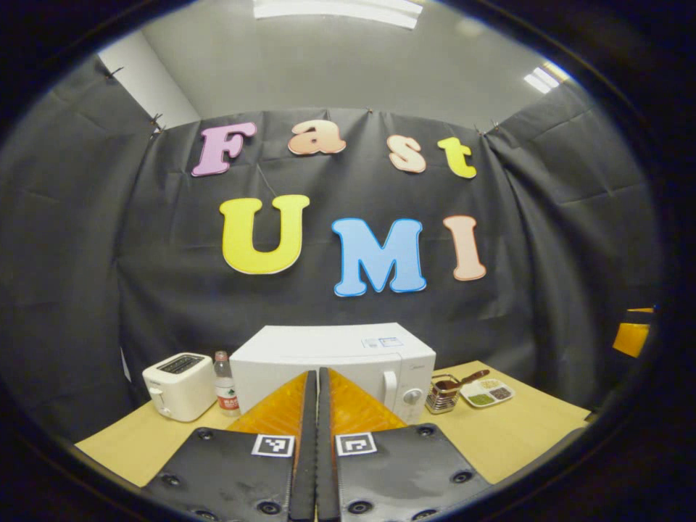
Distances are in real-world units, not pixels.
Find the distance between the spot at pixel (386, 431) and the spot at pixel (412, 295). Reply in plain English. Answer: The spot at pixel (386, 431) and the spot at pixel (412, 295) are 0.835 m apart.
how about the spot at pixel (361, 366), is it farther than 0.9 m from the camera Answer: no
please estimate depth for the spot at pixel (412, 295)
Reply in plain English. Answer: The distance between the camera and the spot at pixel (412, 295) comes out to 0.866 m.
